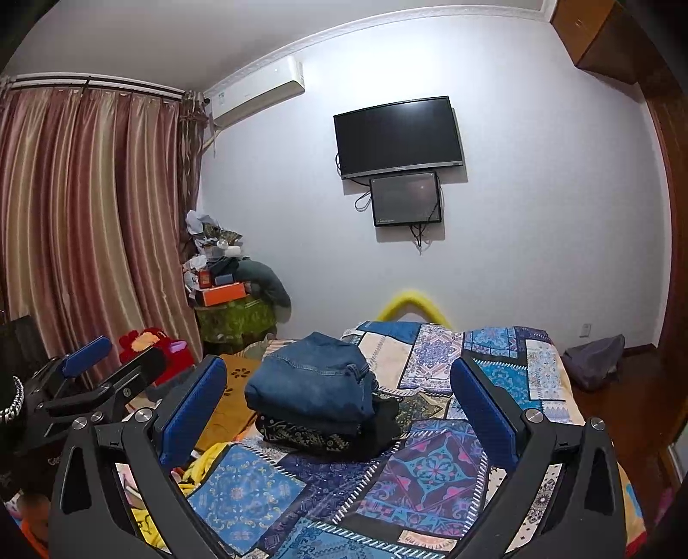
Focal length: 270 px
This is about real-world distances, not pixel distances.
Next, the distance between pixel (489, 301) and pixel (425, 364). 3.0 ft or so.
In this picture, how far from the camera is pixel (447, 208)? I'd estimate 4.4 ft.
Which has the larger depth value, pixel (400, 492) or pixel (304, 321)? Pixel (304, 321), by depth.
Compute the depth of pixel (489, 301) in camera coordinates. About 4.5 ft.
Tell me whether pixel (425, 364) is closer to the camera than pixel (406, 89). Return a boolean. true
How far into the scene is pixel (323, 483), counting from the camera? 1.3 ft.
